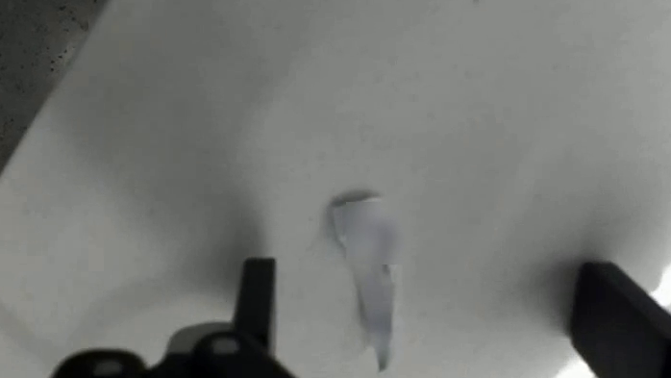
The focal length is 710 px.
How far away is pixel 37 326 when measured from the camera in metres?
0.173

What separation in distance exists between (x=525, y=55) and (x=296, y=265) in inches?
2.71

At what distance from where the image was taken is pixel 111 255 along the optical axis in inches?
6.59

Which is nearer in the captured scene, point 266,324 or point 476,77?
point 266,324

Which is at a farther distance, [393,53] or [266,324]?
[393,53]

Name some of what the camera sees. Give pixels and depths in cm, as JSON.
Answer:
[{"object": "small white paper scrap", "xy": [371, 275], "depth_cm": 16.6}]

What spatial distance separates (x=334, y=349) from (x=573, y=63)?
0.085m

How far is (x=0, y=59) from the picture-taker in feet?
3.392

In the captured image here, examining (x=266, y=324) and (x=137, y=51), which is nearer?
(x=266, y=324)

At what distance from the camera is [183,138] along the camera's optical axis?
0.524 feet

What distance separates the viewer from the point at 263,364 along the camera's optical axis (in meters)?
0.113

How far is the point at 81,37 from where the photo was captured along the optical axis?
102.3 cm

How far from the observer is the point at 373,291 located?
16.7cm

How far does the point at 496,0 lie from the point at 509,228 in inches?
1.97

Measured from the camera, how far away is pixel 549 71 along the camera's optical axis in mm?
154

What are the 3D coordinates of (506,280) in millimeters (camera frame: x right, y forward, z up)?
(39, 166, -21)

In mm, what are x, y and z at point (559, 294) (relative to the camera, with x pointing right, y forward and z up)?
(52, 166, -25)

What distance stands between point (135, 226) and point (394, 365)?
0.071 metres
